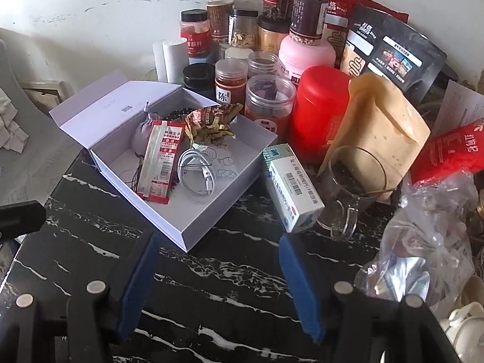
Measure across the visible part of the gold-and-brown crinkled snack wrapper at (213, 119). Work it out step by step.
Actual span ≈ 5.9 cm
Endpoints: (212, 106), (216, 143)
Apparent span = √((216 − 212)² + (143 − 106)²) = 37 px
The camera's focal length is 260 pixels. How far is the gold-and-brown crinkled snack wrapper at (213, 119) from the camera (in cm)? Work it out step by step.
Distance = focal length × actual span ÷ apparent span = 260 × 5.9 ÷ 37 = 41.5 cm
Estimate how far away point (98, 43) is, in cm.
65.5
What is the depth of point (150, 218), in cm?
36.5
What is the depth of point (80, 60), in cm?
72.0
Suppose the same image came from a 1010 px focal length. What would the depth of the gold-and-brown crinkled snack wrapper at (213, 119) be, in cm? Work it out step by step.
Distance = focal length × actual span ÷ apparent span = 1010 × 5.9 ÷ 37 = 161.1 cm
